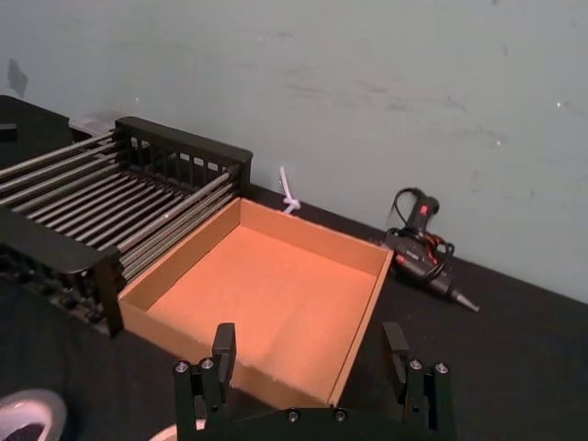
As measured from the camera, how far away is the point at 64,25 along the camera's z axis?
61.2cm

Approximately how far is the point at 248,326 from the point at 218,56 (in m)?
0.376

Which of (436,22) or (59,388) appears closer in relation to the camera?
(59,388)

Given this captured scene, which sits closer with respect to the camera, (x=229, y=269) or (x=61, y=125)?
(x=229, y=269)

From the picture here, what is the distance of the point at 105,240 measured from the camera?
1.336 ft

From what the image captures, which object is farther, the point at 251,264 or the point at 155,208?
the point at 155,208

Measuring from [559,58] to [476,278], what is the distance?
246mm

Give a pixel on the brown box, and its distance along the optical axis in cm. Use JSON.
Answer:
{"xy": [175, 277], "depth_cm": 37.0}

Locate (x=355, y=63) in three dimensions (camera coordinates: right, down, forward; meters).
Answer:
(0.070, -0.192, 0.427)

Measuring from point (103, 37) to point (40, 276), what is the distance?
1.446ft

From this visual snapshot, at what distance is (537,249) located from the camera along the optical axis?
1.421 ft

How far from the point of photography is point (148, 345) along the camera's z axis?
12.28 inches

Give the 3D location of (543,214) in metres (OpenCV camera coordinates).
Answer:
(0.285, -0.013, 0.413)

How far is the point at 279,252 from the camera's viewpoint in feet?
1.435

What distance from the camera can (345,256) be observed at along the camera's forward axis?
426mm

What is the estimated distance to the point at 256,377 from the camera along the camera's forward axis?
0.267 m

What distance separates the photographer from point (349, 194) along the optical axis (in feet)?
1.678

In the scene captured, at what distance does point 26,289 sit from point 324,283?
0.298 metres
